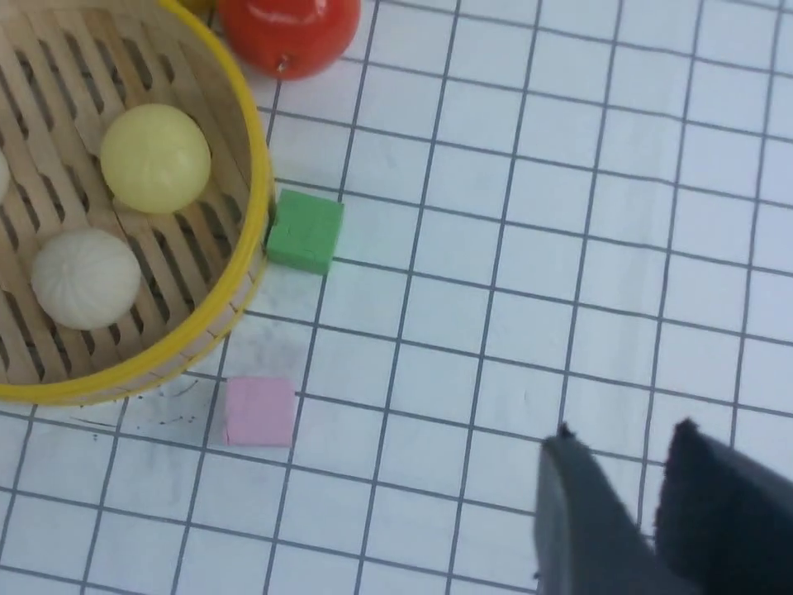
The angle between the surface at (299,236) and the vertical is 89 deg.
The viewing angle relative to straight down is 11 deg.
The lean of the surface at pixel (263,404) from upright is 87 deg.
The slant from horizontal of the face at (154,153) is 16 deg.
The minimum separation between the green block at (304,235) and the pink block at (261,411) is 0.061 m.
